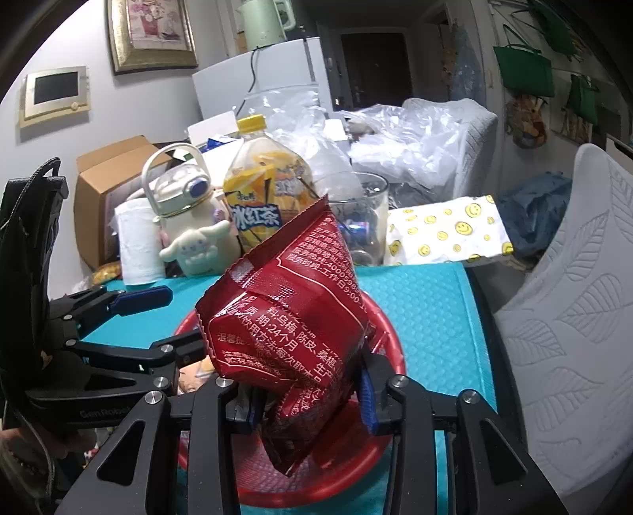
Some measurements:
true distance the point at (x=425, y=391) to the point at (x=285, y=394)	1.9 in.
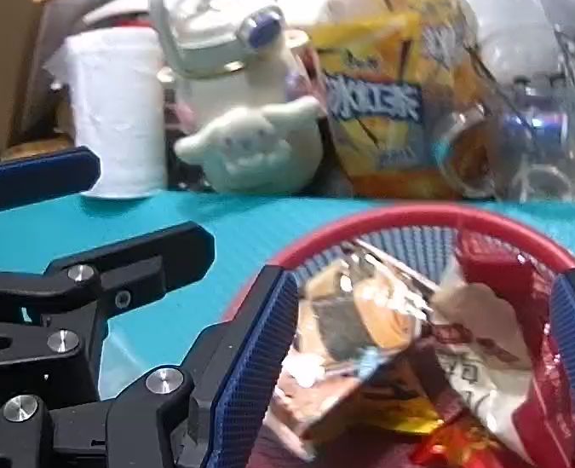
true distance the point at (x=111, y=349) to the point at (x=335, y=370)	6.9 in.
